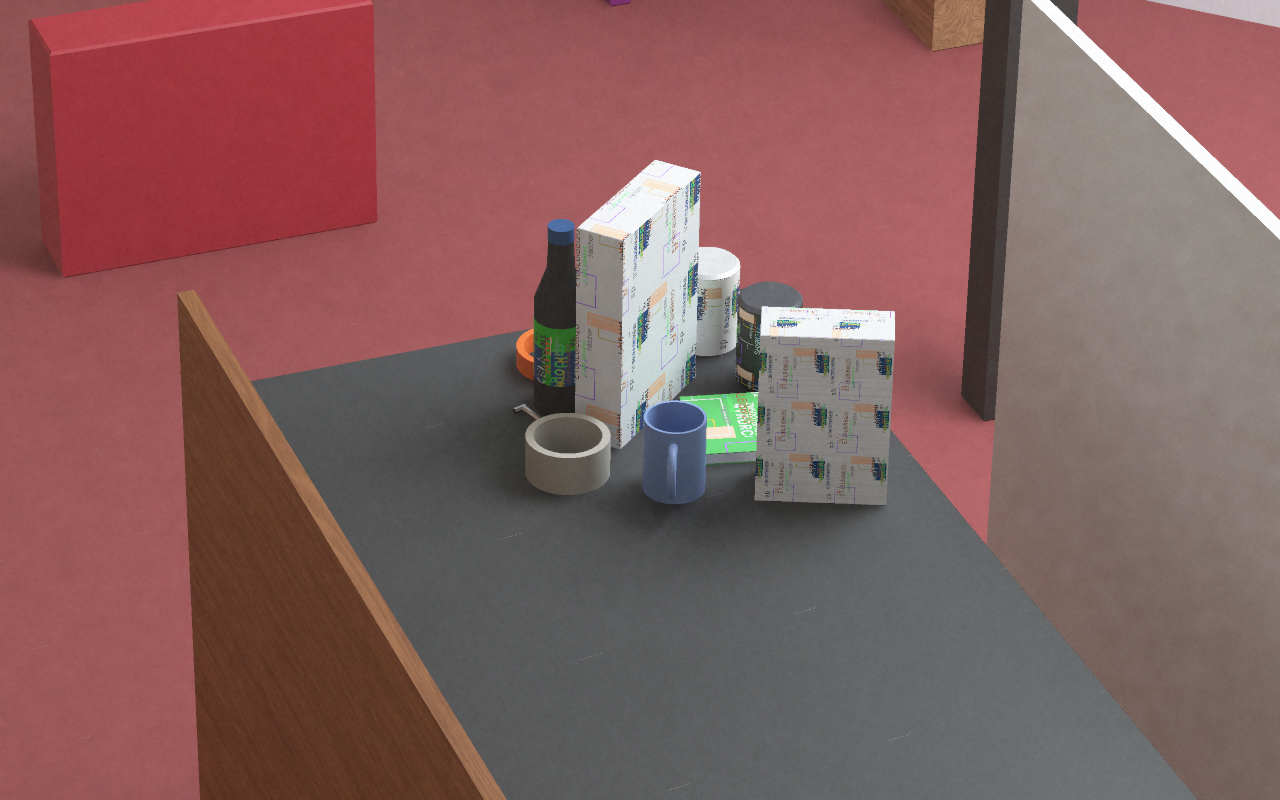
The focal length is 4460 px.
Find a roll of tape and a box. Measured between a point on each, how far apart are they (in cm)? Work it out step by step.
Roll of tape: at (567, 453), depth ≈ 496.0 cm
Box: at (637, 299), depth ≈ 490.2 cm
Difference in the image plane ≈ 18.7 cm
Depth difference = 496.0 - 490.2 = 5.8 cm
Straight-line distance = √(difference in the image plane² + depth difference²) = √(18.7² + 5.8²) = 19.6 cm
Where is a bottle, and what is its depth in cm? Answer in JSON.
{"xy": [556, 324], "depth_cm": 496.3}
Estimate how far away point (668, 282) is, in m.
4.96
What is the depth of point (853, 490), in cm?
487.1
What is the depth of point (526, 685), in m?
4.58
